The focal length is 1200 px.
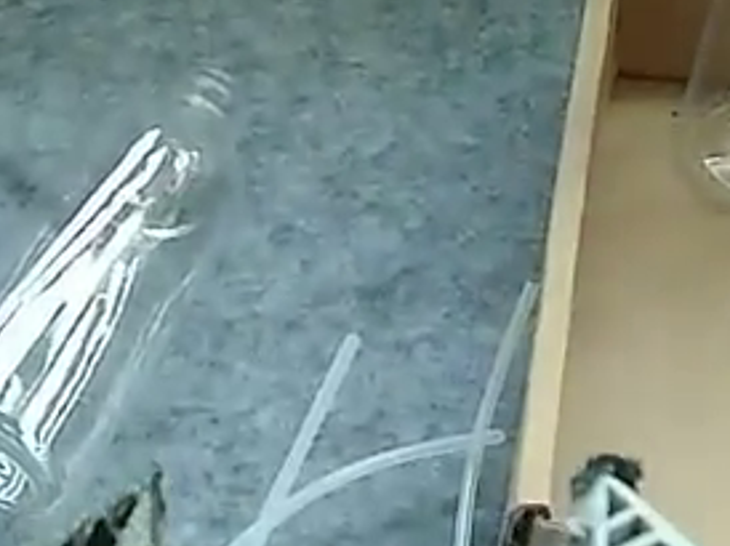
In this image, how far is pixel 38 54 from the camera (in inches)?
12.83

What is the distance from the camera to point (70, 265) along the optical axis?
9.35 inches

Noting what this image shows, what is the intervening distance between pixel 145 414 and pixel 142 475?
15 mm

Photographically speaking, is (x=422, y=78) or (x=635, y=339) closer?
(x=635, y=339)

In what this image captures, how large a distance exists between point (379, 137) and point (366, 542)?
11.1 cm

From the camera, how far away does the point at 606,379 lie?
0.26 meters

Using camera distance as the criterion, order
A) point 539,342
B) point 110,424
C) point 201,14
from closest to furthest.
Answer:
point 539,342, point 110,424, point 201,14

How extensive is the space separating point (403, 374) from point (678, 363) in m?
0.06

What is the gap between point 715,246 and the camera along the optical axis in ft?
0.92

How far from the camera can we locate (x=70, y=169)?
0.980 feet

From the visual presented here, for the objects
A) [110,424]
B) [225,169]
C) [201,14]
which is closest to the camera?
[110,424]

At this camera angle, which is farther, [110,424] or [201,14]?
[201,14]

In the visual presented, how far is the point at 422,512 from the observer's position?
0.24 meters

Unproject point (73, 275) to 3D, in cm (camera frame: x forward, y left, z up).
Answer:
(23.7, 5.8, 0.0)

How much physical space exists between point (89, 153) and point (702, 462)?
0.16 metres

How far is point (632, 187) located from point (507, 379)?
0.201 ft

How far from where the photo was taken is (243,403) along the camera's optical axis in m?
0.26

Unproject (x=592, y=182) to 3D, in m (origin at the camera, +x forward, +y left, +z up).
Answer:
(0.293, -0.052, 0.021)

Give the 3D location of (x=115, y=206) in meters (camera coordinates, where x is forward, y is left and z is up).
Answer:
(0.249, 0.052, 0.014)

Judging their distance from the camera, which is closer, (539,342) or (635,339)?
(539,342)

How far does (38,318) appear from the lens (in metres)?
0.23

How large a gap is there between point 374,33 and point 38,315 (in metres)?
0.14

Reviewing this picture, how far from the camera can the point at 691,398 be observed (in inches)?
10.11
